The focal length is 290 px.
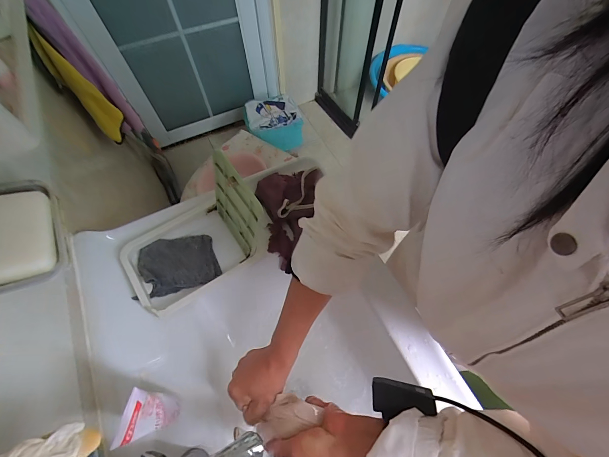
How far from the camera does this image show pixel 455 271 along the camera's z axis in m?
0.229

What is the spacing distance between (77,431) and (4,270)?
0.167 m

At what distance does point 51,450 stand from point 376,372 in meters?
0.468

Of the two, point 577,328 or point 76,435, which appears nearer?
point 577,328

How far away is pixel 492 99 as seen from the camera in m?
0.158

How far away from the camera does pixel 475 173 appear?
0.167 m

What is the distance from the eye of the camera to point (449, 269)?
23.5 centimetres

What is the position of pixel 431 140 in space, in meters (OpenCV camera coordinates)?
(0.098, -0.068, 0.215)

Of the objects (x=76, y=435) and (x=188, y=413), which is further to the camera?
(x=188, y=413)

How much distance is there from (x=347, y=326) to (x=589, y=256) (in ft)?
1.575

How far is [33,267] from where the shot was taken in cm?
29.7

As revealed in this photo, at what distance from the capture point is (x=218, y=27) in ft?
3.901

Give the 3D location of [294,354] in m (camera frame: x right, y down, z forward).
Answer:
(-0.014, 0.173, 0.399)

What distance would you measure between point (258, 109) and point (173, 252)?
3.419 ft

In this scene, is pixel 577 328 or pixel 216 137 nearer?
pixel 577 328

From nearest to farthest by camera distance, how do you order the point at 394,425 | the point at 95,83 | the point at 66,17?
the point at 394,425 → the point at 95,83 → the point at 66,17

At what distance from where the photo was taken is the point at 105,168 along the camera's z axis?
116.0 centimetres

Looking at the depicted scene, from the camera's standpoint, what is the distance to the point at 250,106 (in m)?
1.349

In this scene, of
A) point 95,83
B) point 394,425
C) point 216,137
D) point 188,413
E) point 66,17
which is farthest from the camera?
point 216,137

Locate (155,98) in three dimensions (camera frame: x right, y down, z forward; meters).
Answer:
(-0.705, -0.616, 1.372)

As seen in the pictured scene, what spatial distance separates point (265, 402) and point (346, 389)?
203 mm

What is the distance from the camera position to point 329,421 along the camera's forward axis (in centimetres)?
35.6

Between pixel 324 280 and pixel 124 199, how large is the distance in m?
1.240
